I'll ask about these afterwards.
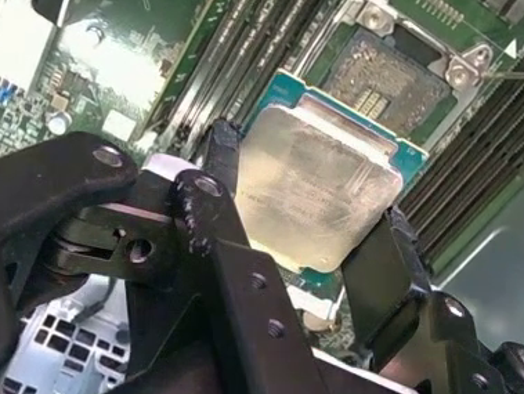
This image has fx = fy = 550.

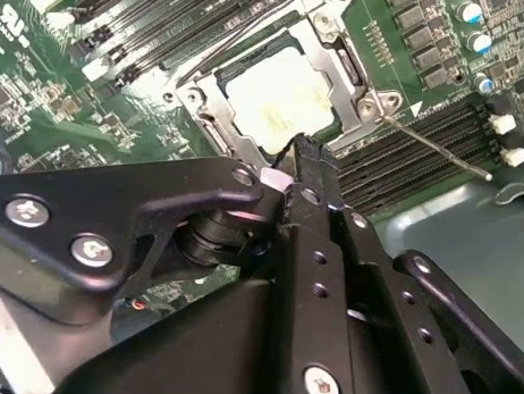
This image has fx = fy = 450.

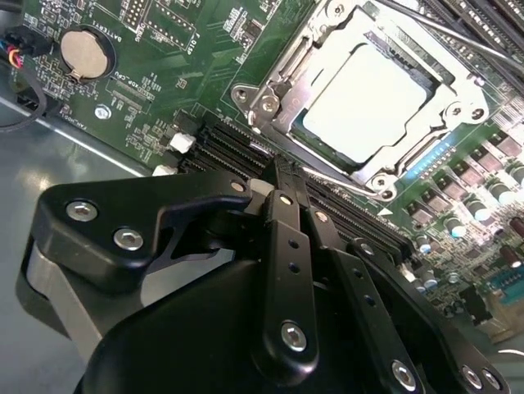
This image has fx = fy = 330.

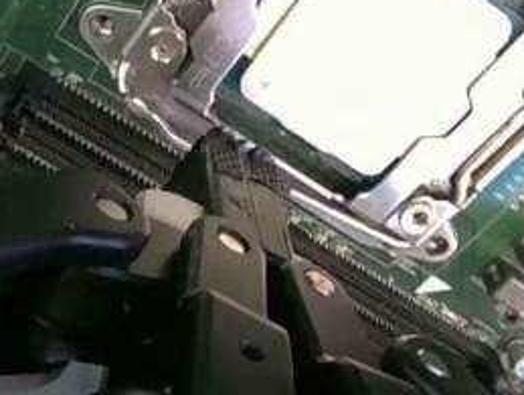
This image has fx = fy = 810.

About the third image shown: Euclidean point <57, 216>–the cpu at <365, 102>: 0.123 meters
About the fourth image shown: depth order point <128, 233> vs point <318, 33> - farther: point <318, 33>
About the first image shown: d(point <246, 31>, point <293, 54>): 0.023 meters
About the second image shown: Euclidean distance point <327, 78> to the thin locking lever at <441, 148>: 0.071 meters
